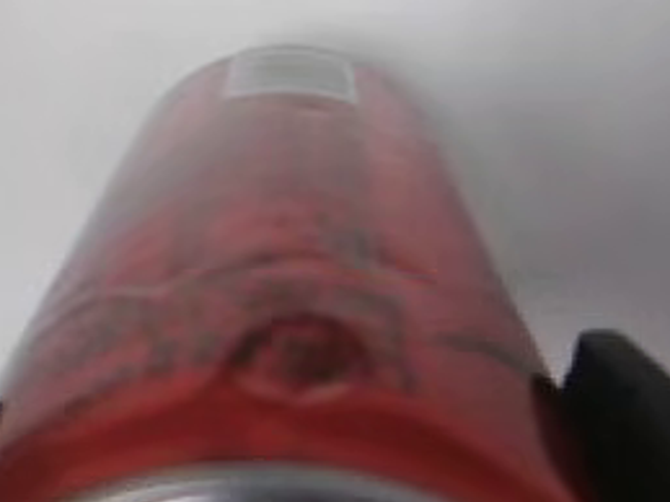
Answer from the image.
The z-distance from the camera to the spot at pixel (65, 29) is 232 mm.
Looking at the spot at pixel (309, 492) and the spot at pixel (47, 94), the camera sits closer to the spot at pixel (309, 492).
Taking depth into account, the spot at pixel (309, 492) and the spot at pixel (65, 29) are 169 mm apart.
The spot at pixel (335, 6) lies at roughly 228 mm from the camera.
